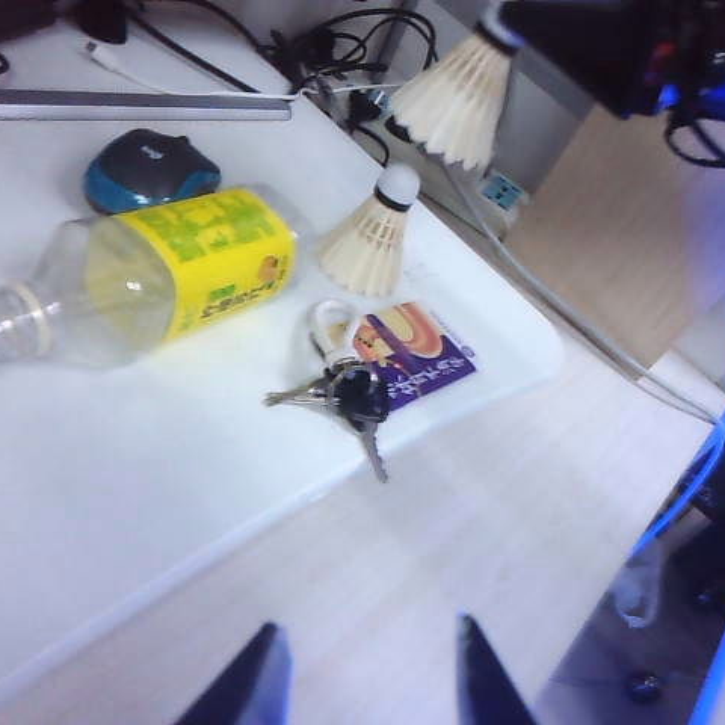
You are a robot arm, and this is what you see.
would 3in of forward travel leave the gripper short of the bottle
A) Yes
B) No
Answer: A
Figure out whether the bottle lies left or right of the hand.
A) left
B) right
Answer: A
